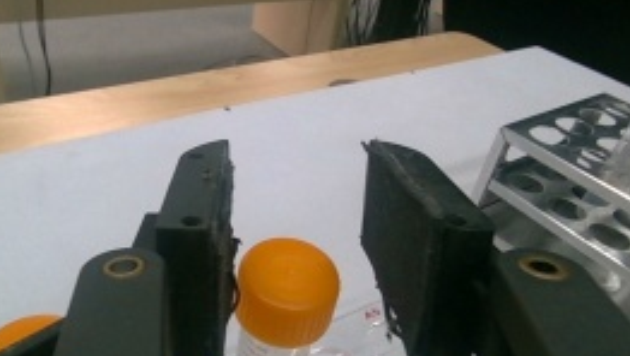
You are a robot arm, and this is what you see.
Q1. quick q: the spot at column 222, row 49 farther from cam than the spot at column 224, row 299?
A1. Yes

Q2. So how far away from us is the spot at column 66, row 51 in this picture?
A2. 6.4 feet

Q3. How far from the camera would you say the spot at column 188, row 140 is?
A3. 1.2 feet

Q4. How far off is the spot at column 426, row 39 from whoever took this picture?
A4. 2.1 feet

